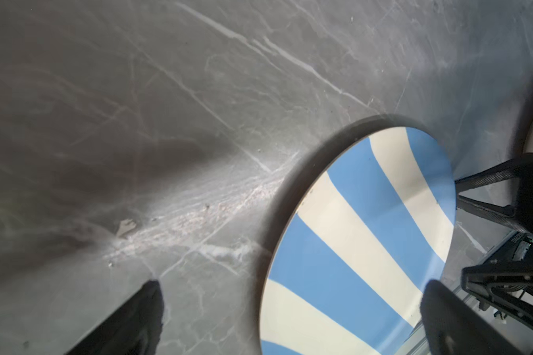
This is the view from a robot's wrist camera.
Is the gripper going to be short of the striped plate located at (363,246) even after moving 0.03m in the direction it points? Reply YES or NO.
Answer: YES
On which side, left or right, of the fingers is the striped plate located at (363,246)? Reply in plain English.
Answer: It's right for the striped plate located at (363,246).
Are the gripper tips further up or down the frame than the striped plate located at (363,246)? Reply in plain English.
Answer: In the frame, the gripper tips appear further down.
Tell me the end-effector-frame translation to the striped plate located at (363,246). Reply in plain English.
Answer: Go 0.051m to the right, 0.066m down and 0.084m forward.
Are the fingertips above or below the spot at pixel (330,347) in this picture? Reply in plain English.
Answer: In the picture, the fingertips are above the spot at pixel (330,347).
